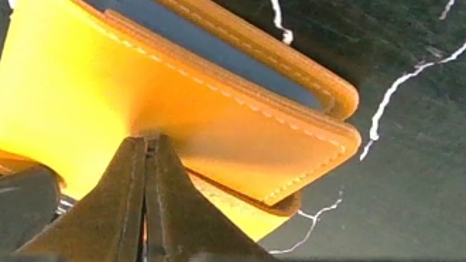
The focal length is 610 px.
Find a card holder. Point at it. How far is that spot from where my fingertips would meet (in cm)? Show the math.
Where the fingertips would meet: at (145, 147), depth ≈ 14.9 cm
Card holder: at (129, 61), depth ≈ 12.2 cm
Ahead = object depth - fingertip depth = 12.2 - 14.9 = -2.7 cm
Right of the fingertips ≈ -0.3 cm
Down from the fingertips ≈ -2.0 cm
Total distance = √(ahead² + right² + down²) = √((-2.7)² + (-0.3)² + (-2.0)²) = 3.4 cm
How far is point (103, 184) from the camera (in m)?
0.109
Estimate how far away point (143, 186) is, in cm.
10.9
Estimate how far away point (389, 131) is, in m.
0.136
